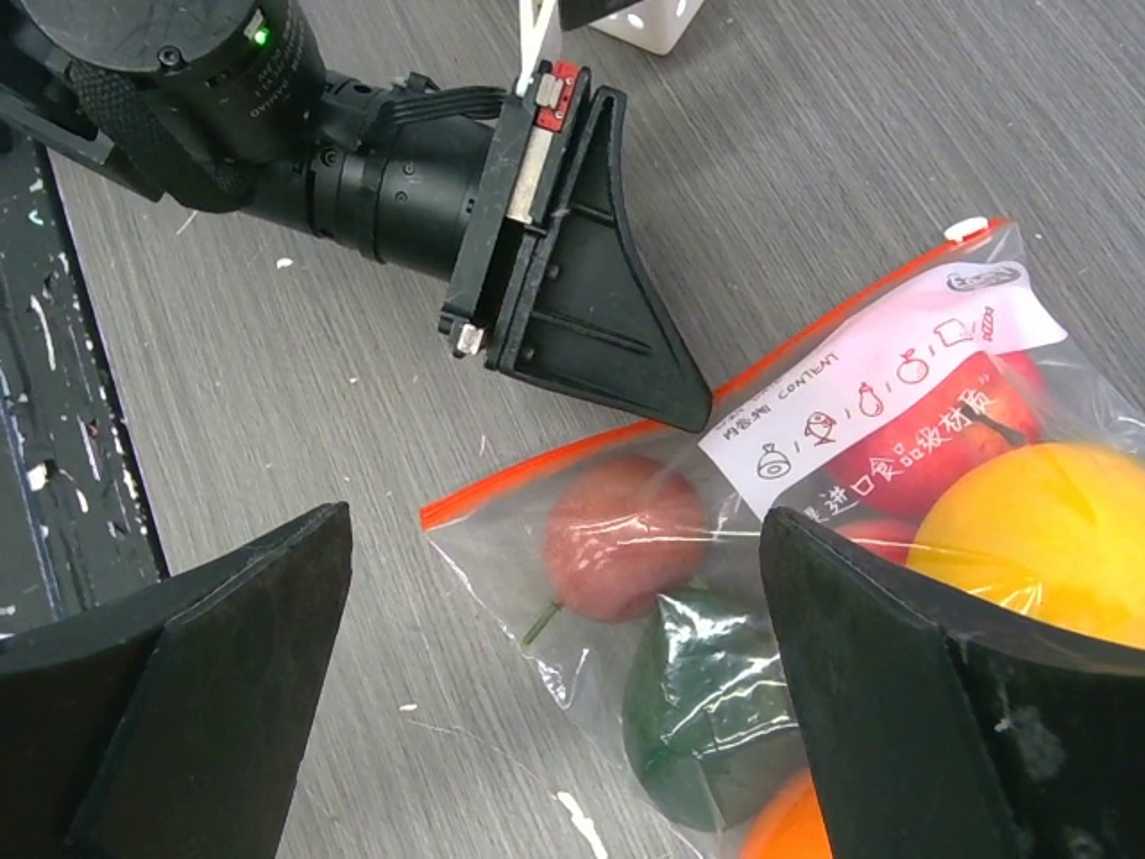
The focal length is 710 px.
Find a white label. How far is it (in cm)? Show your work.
Location: (888, 357)
Opposite edges: (720, 466), (1030, 284)
Apparent size = sqrt((1030 - 720)^2 + (466 - 284)^2) = 359 px
Actual size: about 12.3 cm
Depth = focal length * actual size / apparent size = 710 * 12.3 / 359 = 24.3 cm
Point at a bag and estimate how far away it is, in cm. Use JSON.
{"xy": [936, 403], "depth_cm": 21.4}
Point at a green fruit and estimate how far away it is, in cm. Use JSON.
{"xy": [712, 747], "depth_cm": 22.9}
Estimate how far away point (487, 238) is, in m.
0.215
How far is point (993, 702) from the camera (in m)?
0.069
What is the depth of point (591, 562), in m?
0.256
